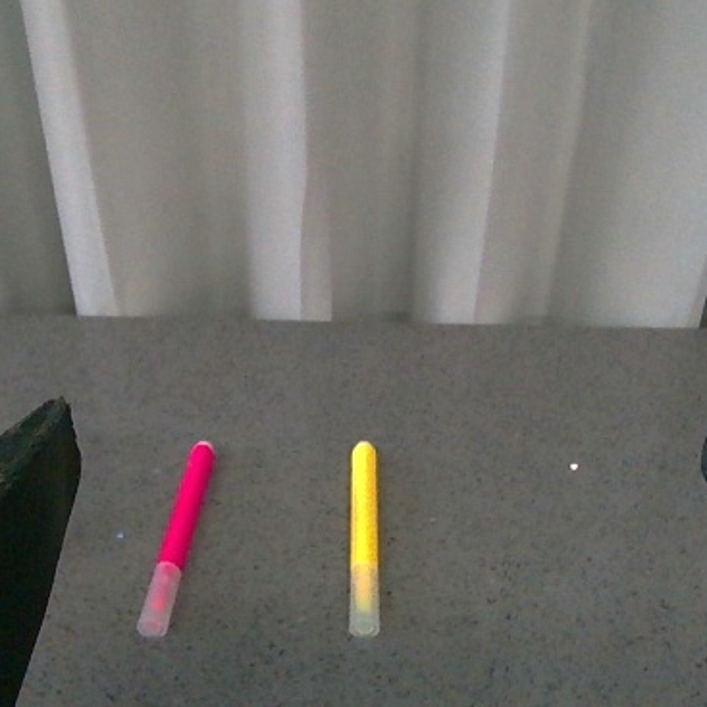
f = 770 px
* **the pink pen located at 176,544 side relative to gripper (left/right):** Left.
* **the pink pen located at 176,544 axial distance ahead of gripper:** 22 centimeters.
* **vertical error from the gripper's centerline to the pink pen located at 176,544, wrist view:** Down by 29 centimeters.
